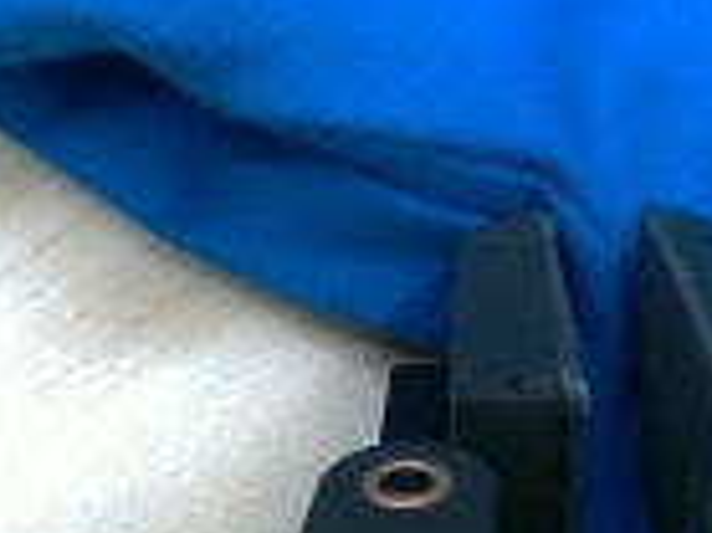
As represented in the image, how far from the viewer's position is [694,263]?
0.087 meters

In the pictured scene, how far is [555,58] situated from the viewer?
0.367ft

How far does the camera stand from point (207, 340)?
0.385 feet

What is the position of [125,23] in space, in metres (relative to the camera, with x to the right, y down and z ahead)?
(-0.020, -0.021, 0.100)

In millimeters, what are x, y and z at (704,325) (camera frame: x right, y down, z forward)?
(25, 4, 79)

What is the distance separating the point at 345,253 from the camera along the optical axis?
10.1 cm

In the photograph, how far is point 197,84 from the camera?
101 mm

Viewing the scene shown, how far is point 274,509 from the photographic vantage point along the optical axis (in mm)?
109

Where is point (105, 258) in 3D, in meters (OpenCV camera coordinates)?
(-0.026, -0.001, 0.122)

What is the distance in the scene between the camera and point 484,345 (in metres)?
0.080

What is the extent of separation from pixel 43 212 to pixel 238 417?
0.031m

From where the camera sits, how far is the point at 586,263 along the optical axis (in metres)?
0.098

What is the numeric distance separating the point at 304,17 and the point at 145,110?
0.77 inches

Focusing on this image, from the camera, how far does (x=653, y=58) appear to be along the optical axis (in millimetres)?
111

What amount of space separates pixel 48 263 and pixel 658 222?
6.5 centimetres

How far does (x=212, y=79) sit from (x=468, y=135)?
0.023 meters
